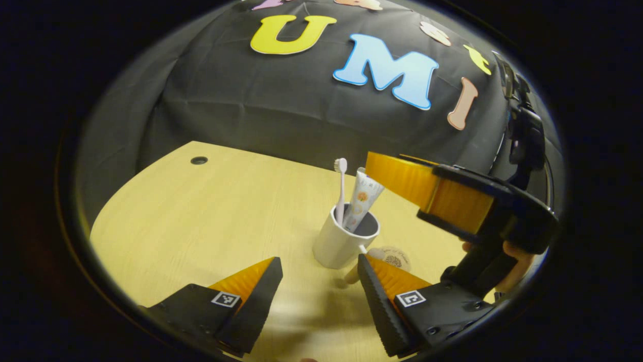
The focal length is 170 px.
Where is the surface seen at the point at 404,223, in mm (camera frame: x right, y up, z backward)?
(250, -144, -431)

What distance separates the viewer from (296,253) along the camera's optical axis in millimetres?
255

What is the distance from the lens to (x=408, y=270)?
26.2cm

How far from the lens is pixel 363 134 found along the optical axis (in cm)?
57.8

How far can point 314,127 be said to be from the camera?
565 mm

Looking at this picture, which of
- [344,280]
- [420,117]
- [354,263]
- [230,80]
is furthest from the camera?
[420,117]

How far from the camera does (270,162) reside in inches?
21.34

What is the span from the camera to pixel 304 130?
56.9cm

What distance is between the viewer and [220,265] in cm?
18.0

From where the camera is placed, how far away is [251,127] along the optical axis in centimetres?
55.1

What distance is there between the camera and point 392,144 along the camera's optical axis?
23.45 inches

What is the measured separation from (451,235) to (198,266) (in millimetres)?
726

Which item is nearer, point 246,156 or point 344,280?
point 344,280

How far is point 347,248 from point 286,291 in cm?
11.7

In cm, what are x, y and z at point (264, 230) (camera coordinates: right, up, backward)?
(-10.6, -10.4, -27.7)

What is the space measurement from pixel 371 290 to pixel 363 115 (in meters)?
0.593

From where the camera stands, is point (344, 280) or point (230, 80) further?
point (230, 80)

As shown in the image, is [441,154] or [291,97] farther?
[441,154]

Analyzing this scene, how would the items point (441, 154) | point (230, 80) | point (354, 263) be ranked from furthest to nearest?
point (441, 154) → point (230, 80) → point (354, 263)

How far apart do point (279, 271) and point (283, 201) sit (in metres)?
0.254

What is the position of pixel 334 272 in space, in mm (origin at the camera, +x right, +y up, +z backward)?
(22, -177, -237)

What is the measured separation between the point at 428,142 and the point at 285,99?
61.2 cm

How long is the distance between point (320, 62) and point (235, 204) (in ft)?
1.890
